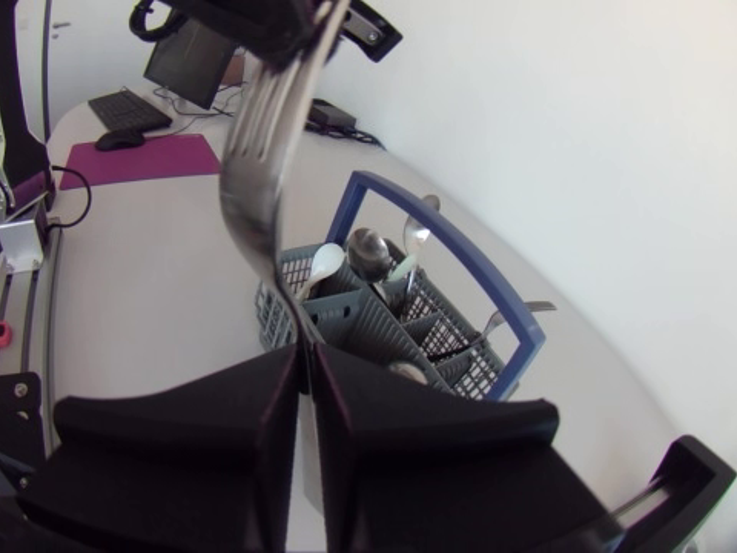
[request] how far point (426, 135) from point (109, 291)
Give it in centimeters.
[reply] about 88.4 cm
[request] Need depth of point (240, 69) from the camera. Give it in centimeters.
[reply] about 186.5 cm
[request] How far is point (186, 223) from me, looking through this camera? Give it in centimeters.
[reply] about 49.3 cm
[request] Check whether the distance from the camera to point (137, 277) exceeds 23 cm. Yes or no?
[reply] yes
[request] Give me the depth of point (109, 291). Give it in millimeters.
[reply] about 346 mm
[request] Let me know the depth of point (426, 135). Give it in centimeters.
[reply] about 94.5 cm
